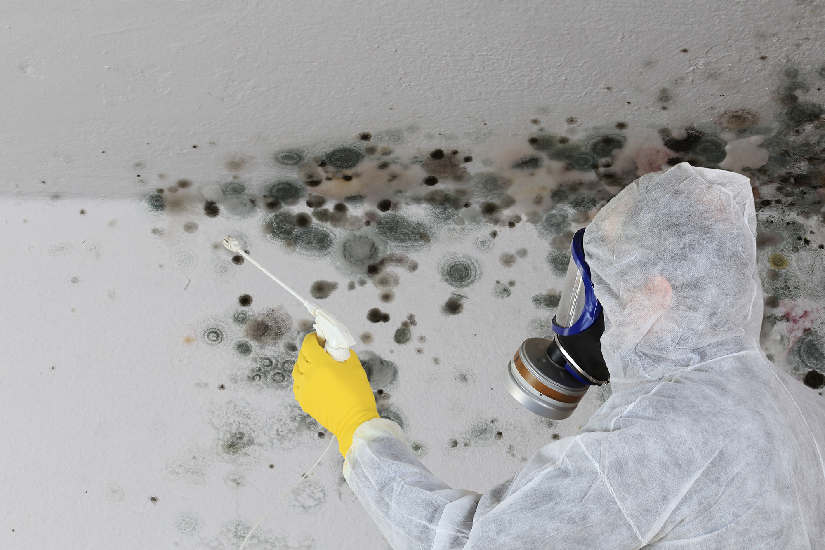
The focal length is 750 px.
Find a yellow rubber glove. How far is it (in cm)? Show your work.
Location: (333, 391)
Edges: (303, 339), (351, 444)
Size in pixels = sqrt((351 - 303)^2 + (444 - 339)^2) = 115 px
Real size: about 15.7 cm
Depth = focal length * real size / size in pixels = 750 * 15.7 / 115 = 102.4 cm
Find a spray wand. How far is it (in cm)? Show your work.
Location: (322, 317)
Edges: (227, 235), (349, 350)
Size in pixels = sqrt((349 - 227)^2 + (350 - 235)^2) = 168 px
Real size: about 22.5 cm
Depth = focal length * real size / size in pixels = 750 * 22.5 / 168 = 100.4 cm
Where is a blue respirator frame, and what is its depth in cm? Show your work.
Location: (588, 291)
Edges: (580, 331), (583, 227)
Size in pixels = sqrt((583 - 580)^2 + (331 - 227)^2) = 104 px
Real size: about 13.0 cm
Depth = focal length * real size / size in pixels = 750 * 13.0 / 104 = 93.8 cm
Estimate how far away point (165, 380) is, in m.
1.189
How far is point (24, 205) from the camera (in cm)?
122.3
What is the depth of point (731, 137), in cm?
119.4
